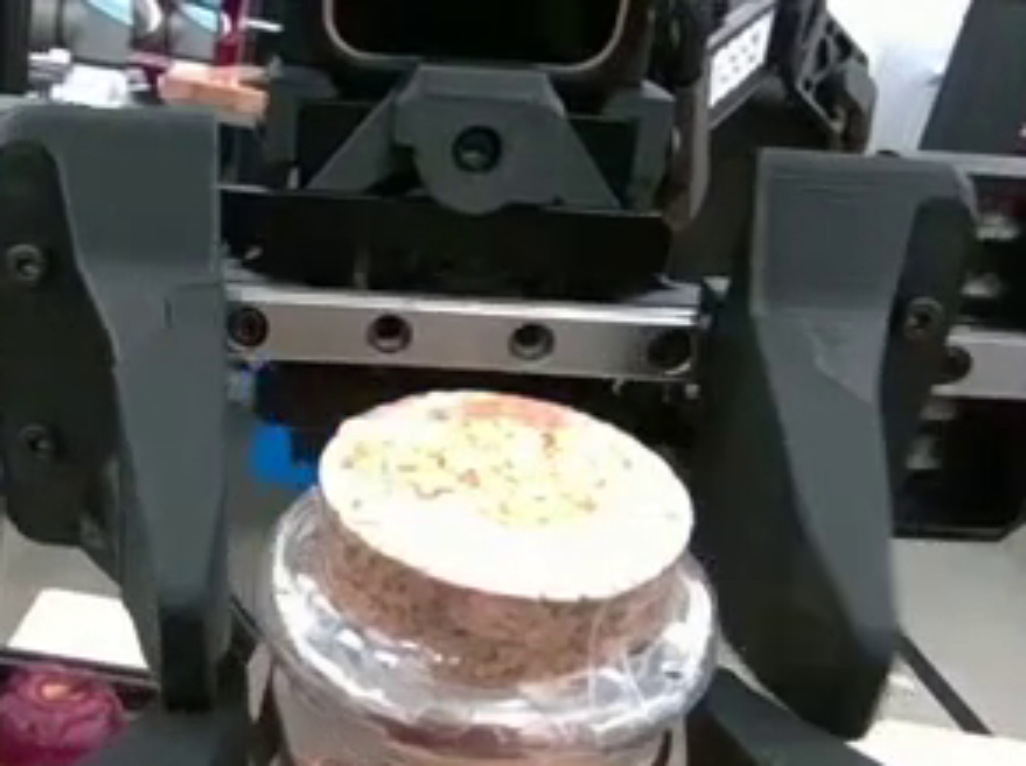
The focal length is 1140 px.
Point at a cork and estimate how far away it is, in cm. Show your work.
Pixel: (505, 512)
Endpoints: (320, 540), (688, 540)
Size in the image = 688 - 320 = 368 px
Real size ≈ 2.9 cm
Distance from the camera = focal length × real size / size in the image = 1140 × 2.9 / 368 = 9.0 cm
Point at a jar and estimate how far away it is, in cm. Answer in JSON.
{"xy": [467, 757], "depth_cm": 8.7}
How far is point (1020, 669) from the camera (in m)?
2.827
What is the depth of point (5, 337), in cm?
14.8
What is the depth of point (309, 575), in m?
0.095
